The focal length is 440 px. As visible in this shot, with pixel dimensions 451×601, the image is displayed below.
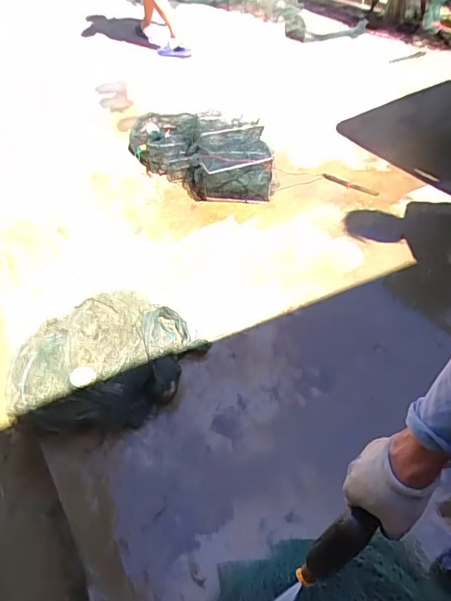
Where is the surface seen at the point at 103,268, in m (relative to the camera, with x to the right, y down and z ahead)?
(-0.492, -0.128, 1.780)

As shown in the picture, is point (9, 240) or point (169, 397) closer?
point (169, 397)

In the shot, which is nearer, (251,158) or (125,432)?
(125,432)

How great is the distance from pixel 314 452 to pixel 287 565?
30.9cm

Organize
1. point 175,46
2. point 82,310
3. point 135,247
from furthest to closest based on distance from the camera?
point 175,46
point 135,247
point 82,310

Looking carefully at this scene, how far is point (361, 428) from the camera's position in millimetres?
1151

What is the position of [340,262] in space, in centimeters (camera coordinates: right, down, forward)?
(42.1, -14.0, 161.9)

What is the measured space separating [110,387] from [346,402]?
24.86 inches

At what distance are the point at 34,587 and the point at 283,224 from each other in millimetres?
1374

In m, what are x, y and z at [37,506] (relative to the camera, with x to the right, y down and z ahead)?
(-0.485, 0.532, 1.138)

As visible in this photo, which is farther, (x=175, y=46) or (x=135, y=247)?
(x=175, y=46)

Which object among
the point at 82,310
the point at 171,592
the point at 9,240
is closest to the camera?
the point at 171,592

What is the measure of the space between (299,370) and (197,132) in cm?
104.1

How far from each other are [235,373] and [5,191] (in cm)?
109.1

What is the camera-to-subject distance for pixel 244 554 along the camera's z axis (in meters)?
0.971

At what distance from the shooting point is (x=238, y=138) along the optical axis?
5.558 feet

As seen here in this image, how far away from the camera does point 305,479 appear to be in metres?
1.070

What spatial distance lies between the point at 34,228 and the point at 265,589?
1312mm

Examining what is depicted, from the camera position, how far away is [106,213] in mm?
1645

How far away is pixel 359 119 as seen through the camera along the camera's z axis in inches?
81.35

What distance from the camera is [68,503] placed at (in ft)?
3.454

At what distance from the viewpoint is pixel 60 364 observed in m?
1.169

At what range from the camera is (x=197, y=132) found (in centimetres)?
174.6
